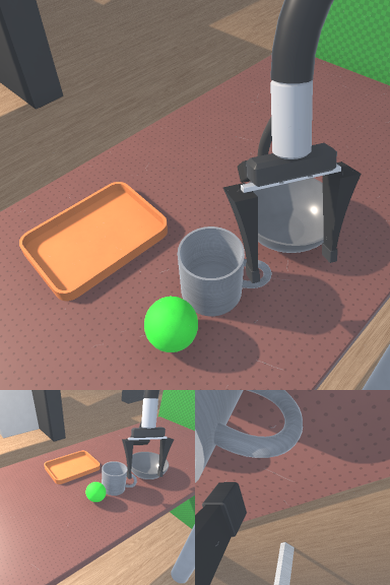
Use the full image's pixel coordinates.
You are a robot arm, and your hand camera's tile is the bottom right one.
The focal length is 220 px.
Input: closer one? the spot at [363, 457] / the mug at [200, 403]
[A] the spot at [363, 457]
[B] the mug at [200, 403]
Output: B
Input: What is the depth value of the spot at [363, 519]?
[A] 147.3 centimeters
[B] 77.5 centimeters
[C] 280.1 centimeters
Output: A
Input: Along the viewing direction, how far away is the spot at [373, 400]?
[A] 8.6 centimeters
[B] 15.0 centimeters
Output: B
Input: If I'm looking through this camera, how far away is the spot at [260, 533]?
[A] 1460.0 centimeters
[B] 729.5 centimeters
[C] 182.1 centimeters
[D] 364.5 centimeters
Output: C
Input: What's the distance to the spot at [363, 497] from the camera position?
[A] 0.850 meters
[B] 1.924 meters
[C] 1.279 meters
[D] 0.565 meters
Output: C
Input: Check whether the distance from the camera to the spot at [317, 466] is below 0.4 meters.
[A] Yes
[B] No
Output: A
